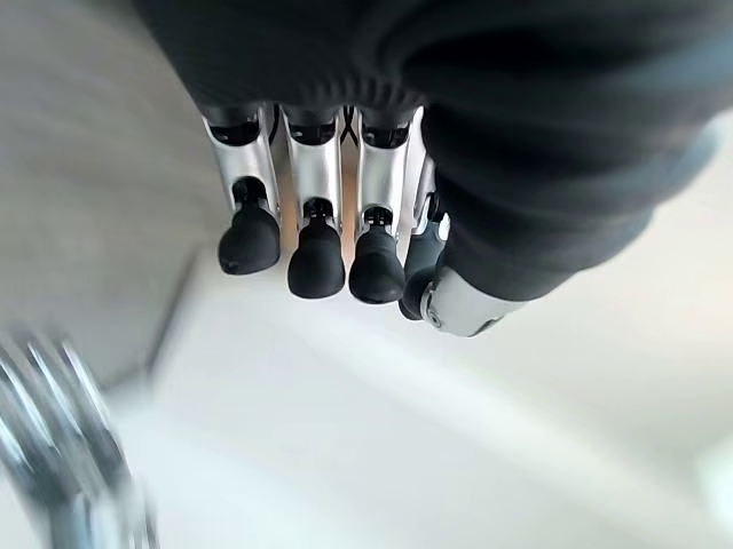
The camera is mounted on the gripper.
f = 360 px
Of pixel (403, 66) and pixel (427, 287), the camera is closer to pixel (403, 66).
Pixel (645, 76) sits 2.1 inches from the camera.
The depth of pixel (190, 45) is 3.0 inches.
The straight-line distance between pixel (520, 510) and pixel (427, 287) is 40.5 inches.
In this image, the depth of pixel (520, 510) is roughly 37.2 inches.
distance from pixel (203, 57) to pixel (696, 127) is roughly 3.9 inches
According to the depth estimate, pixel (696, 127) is 2.6 inches from the camera.
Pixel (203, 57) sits 3.1 inches from the camera.
